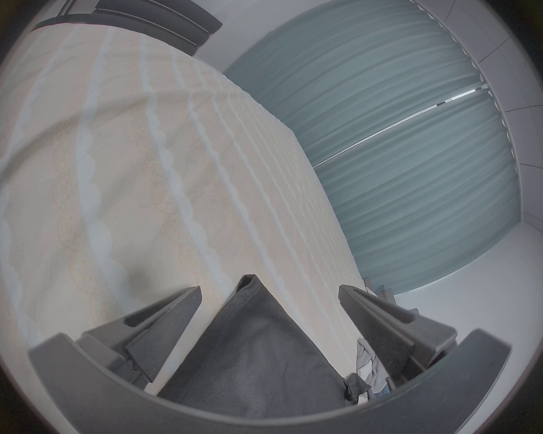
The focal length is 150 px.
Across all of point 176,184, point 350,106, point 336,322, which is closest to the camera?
point 176,184

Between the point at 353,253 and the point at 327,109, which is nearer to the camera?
the point at 327,109

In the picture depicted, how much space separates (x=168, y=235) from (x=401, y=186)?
61.18 inches

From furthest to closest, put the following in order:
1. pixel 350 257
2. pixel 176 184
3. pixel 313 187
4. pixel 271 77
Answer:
pixel 271 77, pixel 350 257, pixel 313 187, pixel 176 184

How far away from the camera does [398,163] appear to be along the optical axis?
1002 millimetres

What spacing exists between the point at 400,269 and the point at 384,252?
0.310m

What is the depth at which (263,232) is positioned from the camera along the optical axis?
0.216 metres

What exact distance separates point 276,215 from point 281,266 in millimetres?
92

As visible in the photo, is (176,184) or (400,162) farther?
(400,162)

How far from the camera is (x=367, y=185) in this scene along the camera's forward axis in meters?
1.163

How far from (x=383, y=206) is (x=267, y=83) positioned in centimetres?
164.3

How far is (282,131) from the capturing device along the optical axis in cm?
69.2

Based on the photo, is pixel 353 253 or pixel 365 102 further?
pixel 353 253

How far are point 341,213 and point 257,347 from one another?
1.380m

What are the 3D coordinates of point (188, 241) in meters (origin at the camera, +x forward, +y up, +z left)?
(0.117, -0.021, 0.071)

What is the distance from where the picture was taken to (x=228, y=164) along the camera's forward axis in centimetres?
20.7

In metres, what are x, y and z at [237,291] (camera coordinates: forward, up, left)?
(0.138, -0.074, 0.034)

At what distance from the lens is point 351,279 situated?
68.0 centimetres

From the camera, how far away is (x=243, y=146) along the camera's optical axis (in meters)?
0.268

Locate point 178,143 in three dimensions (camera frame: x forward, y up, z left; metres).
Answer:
(0.141, 0.083, 0.105)

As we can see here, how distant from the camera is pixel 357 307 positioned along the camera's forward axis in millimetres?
66

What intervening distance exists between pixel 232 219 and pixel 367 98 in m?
1.536

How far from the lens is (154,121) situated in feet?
0.394
